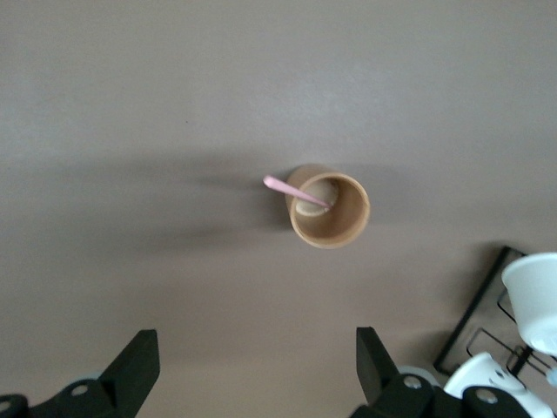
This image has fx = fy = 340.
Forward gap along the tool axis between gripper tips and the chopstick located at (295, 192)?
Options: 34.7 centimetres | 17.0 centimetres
17.0 centimetres
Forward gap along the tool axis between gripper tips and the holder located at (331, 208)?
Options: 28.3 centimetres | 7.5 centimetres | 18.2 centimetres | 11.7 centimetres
28.3 centimetres
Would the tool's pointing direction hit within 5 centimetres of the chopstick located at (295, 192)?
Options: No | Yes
No
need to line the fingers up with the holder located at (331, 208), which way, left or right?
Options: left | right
right
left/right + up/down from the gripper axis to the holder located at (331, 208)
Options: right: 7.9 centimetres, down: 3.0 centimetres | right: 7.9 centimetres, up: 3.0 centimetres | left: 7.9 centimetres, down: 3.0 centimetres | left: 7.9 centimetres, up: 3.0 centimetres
right: 7.9 centimetres, up: 3.0 centimetres
